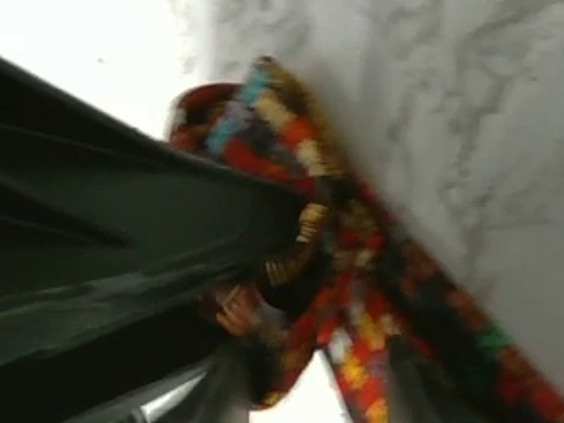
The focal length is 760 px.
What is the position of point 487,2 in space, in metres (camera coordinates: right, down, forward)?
(0.031, -0.031, 0.114)

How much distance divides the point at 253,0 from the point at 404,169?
61 millimetres

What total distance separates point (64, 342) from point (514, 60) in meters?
0.084

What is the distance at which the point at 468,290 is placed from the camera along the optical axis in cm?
13.4

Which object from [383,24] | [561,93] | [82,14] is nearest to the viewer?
[561,93]

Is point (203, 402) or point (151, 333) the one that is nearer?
point (203, 402)

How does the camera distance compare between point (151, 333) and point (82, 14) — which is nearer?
point (151, 333)

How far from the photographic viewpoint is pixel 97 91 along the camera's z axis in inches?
12.10

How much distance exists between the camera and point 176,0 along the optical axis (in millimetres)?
216

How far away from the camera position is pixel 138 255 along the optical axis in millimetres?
130

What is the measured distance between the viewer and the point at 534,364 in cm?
12.3

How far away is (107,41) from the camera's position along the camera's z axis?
282 millimetres

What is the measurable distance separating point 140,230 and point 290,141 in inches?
1.39

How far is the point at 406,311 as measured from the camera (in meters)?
0.143

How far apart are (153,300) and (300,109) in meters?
0.050

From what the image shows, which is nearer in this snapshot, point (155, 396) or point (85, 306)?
point (85, 306)

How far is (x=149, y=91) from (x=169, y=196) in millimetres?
121

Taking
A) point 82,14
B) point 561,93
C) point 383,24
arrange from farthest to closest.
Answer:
point 82,14, point 383,24, point 561,93

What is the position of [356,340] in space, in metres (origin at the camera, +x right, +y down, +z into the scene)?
(0.015, 0.026, 0.152)

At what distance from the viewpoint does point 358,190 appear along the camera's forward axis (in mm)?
154

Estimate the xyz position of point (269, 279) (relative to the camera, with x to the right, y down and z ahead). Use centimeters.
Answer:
(-0.2, 1.3, 14.7)

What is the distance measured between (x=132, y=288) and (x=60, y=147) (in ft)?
0.110

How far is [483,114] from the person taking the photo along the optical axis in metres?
0.120
